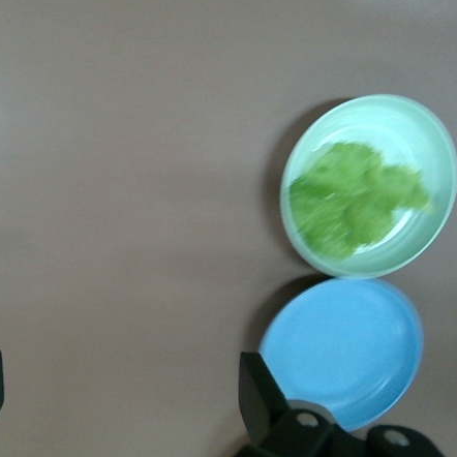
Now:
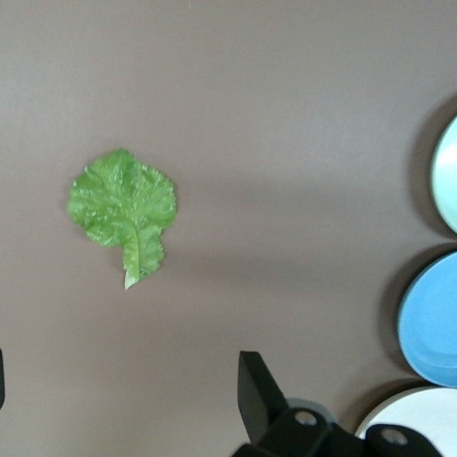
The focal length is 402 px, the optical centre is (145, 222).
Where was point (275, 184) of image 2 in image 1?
[111, 214]
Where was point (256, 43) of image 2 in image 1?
[76, 56]
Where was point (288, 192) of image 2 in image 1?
[128, 223]
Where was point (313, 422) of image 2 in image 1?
on the gripper
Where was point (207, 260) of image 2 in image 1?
[40, 301]
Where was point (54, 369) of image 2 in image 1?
out of view
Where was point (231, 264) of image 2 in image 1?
[68, 304]
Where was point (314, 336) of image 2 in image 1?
[172, 380]
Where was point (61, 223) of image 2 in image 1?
out of view
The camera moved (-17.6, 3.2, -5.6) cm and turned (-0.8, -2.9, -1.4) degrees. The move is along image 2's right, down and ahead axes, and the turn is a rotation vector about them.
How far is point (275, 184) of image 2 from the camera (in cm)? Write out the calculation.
Match in image 1: (111, 214)
Lens distortion: small
Corrected for the turn = (111, 214) rotated by (0.8, 2.9, 1.4) degrees = (132, 208)
Parallax in x = 132 − 275 = -143 px
Pixels from centre = 132 − 145 = -13 px
Depth = (focal length × move right − pixels from centre × move ahead) / parallax = (402 × (-17.6) − (-13) × (-5.6)) / (-143) = (-7075.2 − 72.8) / (-143) = -7148 / (-143) = 50.0 cm
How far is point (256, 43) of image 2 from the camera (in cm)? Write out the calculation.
Match in image 1: (76, 56)
Lens distortion: small
Corrected for the turn = (76, 56) rotated by (0.8, 2.9, 1.4) degrees = (101, 49)
Parallax in x = 101 − 256 = -155 px
Pixels from centre = 101 − 145 = -44 px
Depth = (focal length × move right − pixels from centre × move ahead) / parallax = (402 × (-17.6) − (-44) × (-5.6)) / (-155) = (-7075.2 − 246.4) / (-155) = -7321.6 / (-155) = 47.2 cm
